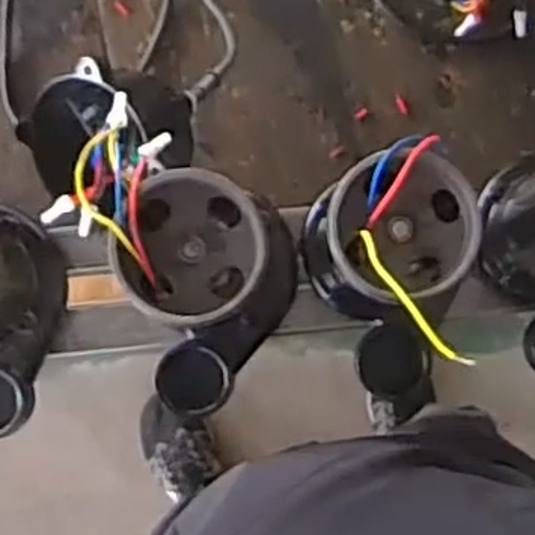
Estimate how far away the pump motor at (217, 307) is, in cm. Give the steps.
Endpoints: (203, 168), (203, 418)
True span ≈ 17.1 cm
Span in pixels = 418 - 168 = 250 px
Focal length ≈ 920 px
Distance from the camera = focal length × true span / span in pixels = 920 × 17.1 / 250 = 62.9 cm
